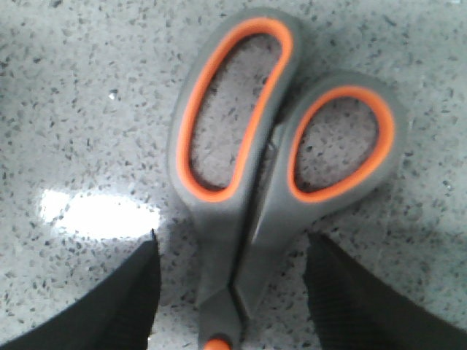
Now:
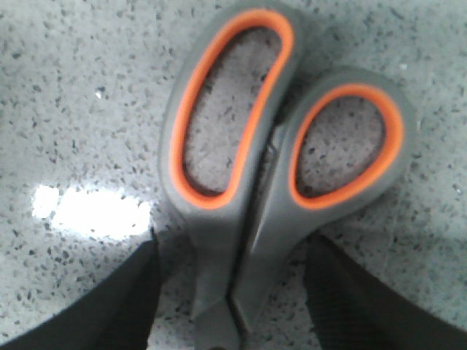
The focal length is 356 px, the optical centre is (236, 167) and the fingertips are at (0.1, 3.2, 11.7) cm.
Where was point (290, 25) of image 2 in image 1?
[289, 31]
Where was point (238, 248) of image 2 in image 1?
[239, 240]
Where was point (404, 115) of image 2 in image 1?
[396, 115]
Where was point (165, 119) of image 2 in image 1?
[173, 119]
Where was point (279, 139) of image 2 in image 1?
[278, 137]
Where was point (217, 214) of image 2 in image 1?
[220, 206]
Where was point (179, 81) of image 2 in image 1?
[186, 83]
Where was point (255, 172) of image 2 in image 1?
[256, 168]
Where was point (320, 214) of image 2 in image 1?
[317, 207]
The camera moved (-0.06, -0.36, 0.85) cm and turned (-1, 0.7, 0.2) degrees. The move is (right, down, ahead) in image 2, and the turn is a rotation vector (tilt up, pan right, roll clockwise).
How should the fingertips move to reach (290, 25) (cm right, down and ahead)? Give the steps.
Same point in image 1: (289, 31)
Lens distortion: small
Without the rotation = (289, 31) rotated by (1, -0.7, -0.2) degrees = (284, 24)
Shift in x = 284 - 290 = -6 px, too small to triangulate
Estimated depth ≈ 11.0 cm
Right of the camera = (x - centre x) · depth / focal length = (290 - 236) · 11.0 / 356 = 1.7 cm
Down from the camera = (y - centre y) · depth / focal length = (25 - 167) · 11.0 / 356 = -4.4 cm
Offset = (right, down, depth) - fingertips = (1.7, -4.4, 11.0) - (0.1, 3.2, 11.7) = (1.6, -7.6, -0.7) cm
Would closing now pinch that exact spot? no
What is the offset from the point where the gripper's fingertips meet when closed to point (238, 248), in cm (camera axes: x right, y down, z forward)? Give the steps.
Same point in image 1: (239, 240)
Lens distortion: small, but the parallax is too slight for a reliable depth
Estimated depth ≈ 11.9 cm
Right of the camera = (x - centre x) · depth / focal length = (238 - 236) · 11.9 / 356 = 0.1 cm
Down from the camera = (y - centre y) · depth / focal length = (248 - 167) · 11.9 / 356 = 2.7 cm
Offset = (right, down, depth) - fingertips = (0.1, 2.7, 11.9) - (0.1, 3.2, 11.7) = (0.0, -0.5, 0.2) cm
Would closing now pinch that exact spot? yes
